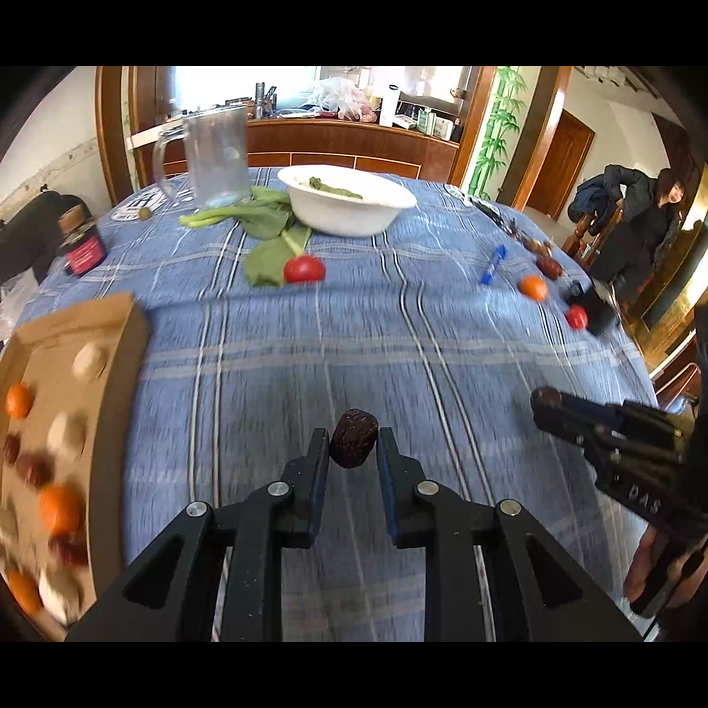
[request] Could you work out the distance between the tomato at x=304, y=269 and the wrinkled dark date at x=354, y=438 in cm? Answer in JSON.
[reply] {"answer_cm": 13.7}
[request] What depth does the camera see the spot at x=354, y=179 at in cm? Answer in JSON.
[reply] {"answer_cm": 28.6}
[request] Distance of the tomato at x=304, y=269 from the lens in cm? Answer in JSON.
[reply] {"answer_cm": 19.5}
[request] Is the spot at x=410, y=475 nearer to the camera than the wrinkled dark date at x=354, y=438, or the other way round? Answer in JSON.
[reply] {"answer": "spot at x=410, y=475"}
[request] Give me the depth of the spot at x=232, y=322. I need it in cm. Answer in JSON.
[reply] {"answer_cm": 18.4}
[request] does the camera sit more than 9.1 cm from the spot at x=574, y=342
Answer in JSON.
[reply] {"answer": true}
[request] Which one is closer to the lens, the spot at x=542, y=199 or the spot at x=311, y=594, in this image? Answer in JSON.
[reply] {"answer": "spot at x=311, y=594"}
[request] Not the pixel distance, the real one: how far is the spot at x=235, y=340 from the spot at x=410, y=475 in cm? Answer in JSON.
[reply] {"answer_cm": 14.6}
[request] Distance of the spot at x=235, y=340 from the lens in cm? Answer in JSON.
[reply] {"answer_cm": 17.6}
